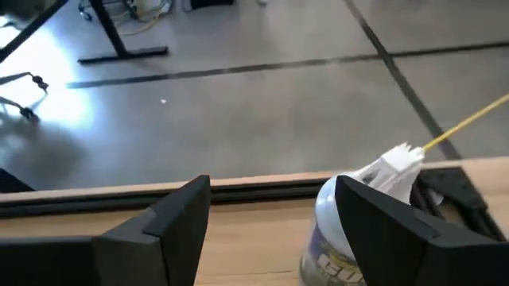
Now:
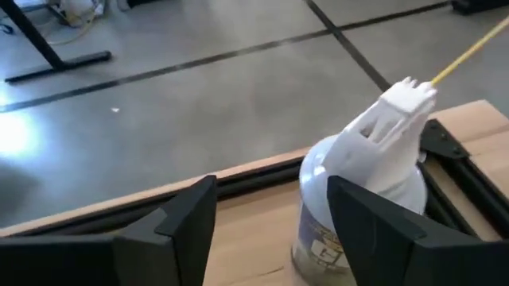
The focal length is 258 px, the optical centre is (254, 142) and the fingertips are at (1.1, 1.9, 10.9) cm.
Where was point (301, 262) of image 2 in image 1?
[307, 273]
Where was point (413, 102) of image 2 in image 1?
[403, 164]
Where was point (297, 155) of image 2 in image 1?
[321, 177]
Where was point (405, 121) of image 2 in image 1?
[396, 177]
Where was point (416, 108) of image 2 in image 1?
[405, 169]
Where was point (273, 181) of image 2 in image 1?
[294, 195]
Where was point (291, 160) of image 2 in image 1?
[314, 180]
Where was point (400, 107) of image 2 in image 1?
[393, 166]
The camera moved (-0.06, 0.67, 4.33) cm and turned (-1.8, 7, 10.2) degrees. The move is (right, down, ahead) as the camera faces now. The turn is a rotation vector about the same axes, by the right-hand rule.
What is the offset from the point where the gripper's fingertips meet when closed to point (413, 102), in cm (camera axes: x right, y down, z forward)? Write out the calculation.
In image 1: (403, 164)
Lens distortion: small
Without the rotation = (403, 164) rotated by (1.8, -7, -10.2) degrees = (364, 132)
Shift in x = 364 - 413 = -49 px
Pixels from centre = 364 - 254 = 110 px
Depth = (focal length * move right - pixels from centre * move ahead) / shift = (258 * (-0.06) - 110 * 4.33) / (-49) = (-15.48 - 476.3) / (-49) = -491.78 / (-49) = 10.0 cm
Right of the camera = (x - centre x) * depth / focal length = (413 - 254) * 10.0 / 258 = 6.2 cm
Down from the camera = (y - centre y) * depth / focal length = (102 - 142) * 10.0 / 258 = -1.6 cm
From the fingertips = (right, down, depth) - fingertips = (6.2, -1.6, 10.0) - (1.1, 1.9, 10.9) = (5.1, -3.5, -0.9) cm
Between the fingers? no
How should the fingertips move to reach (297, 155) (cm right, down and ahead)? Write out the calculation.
In image 1: (321, 177)
Lens distortion: small
Without the rotation = (321, 177) rotated by (1.8, -7, -10.2) degrees = (292, 159)
Shift in x = 292 - 297 = -5 px, too small to triangulate
Estimated depth ~ 32.6 cm
Right of the camera = (x - centre x) * depth / focal length = (297 - 254) * 32.6 / 258 = 5.4 cm
Down from the camera = (y - centre y) * depth / focal length = (155 - 142) * 32.6 / 258 = 1.6 cm
From the fingertips = (right, down, depth) - fingertips = (5.4, 1.6, 32.6) - (1.1, 1.9, 10.9) = (4.3, -0.3, 21.7) cm
Between the fingers? no
